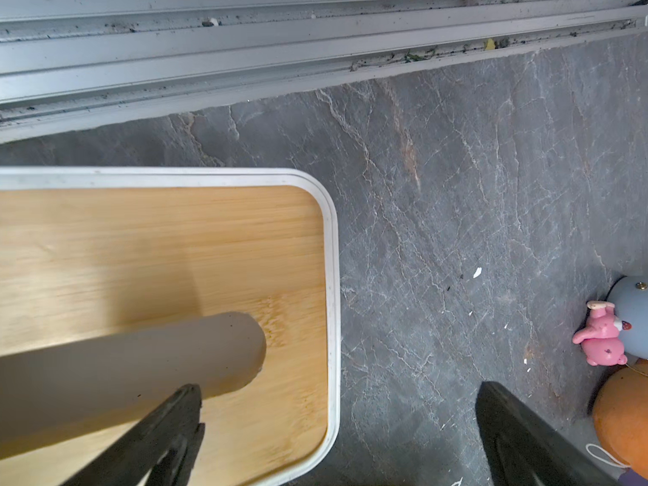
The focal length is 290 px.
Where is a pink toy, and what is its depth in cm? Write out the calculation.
Position in the image: (598, 337)
Endpoints: (597, 364), (605, 301)
Size in pixels = √((605 - 597)² + (364 - 301)²) = 64 px
Actual size ≈ 6.6 cm
Depth = focal length · actual size / size in pixels = 290 · 6.6 / 64 = 29.9 cm
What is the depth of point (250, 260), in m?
0.106
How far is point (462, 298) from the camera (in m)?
0.238
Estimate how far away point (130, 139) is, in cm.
13.1
